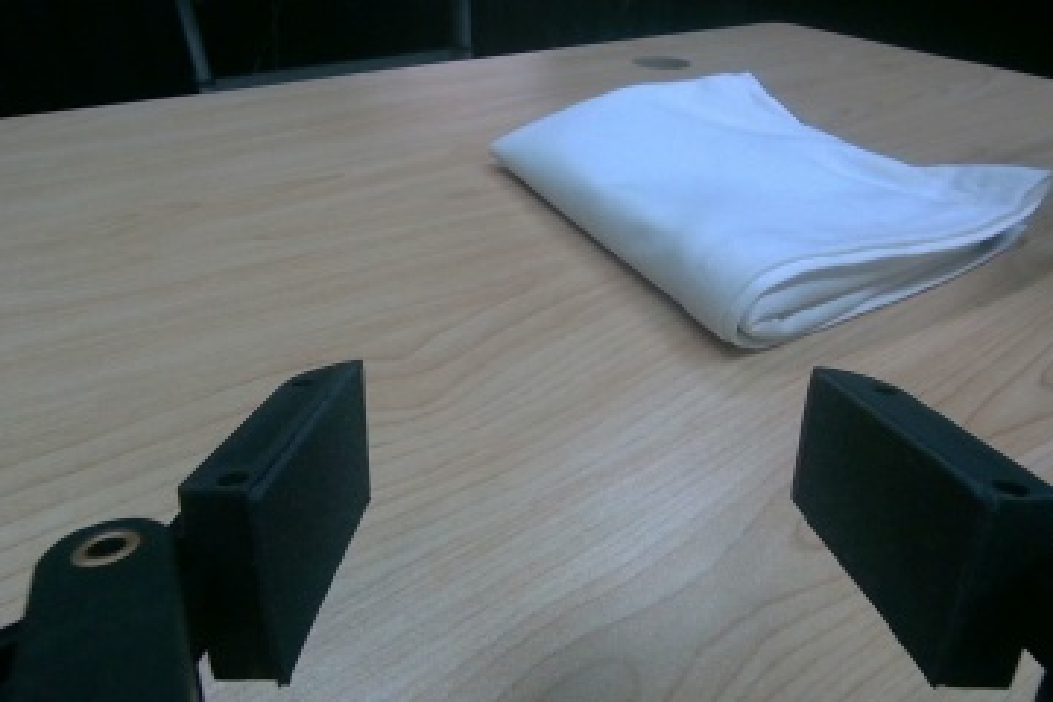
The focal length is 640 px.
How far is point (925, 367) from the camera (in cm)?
20.8
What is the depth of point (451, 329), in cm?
22.2
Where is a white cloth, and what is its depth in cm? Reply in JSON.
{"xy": [791, 229], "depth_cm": 22.3}
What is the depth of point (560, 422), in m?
0.185
